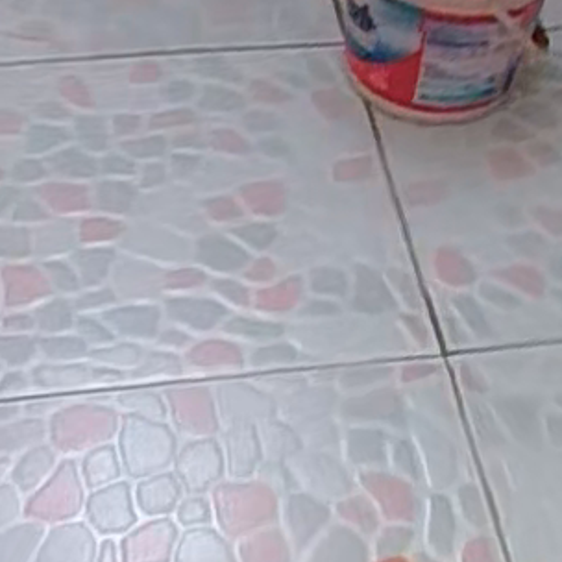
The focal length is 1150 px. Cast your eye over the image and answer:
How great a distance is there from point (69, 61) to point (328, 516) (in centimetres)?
40.0

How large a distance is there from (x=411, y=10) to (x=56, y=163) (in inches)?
10.11

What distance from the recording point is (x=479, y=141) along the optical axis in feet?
2.698

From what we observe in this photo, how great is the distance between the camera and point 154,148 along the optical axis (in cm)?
80.3

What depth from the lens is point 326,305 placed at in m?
0.734

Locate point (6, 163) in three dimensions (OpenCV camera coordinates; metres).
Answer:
(-0.186, -0.079, 0.784)

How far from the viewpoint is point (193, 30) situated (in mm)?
878

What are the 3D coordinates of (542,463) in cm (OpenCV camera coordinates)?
(15.3, 10.7, 67.2)

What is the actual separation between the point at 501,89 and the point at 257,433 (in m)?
0.326

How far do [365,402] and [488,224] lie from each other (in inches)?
6.57

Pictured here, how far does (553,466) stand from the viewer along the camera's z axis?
67.1cm

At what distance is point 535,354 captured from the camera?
28.43 inches

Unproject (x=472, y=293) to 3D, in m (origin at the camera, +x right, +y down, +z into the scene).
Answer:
(0.123, 0.008, 0.743)

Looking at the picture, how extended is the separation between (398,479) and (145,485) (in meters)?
0.146

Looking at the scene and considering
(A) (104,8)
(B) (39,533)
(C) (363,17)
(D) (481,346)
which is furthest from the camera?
(A) (104,8)

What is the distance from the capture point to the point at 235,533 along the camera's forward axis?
634 mm

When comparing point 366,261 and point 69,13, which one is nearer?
point 366,261

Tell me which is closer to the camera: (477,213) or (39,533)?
(39,533)

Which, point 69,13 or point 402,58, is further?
point 69,13

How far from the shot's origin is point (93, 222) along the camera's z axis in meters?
0.764

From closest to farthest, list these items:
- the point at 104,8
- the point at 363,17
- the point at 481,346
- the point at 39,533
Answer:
the point at 39,533 < the point at 481,346 < the point at 363,17 < the point at 104,8

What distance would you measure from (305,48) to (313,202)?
0.148 m

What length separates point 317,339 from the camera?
28.31 inches
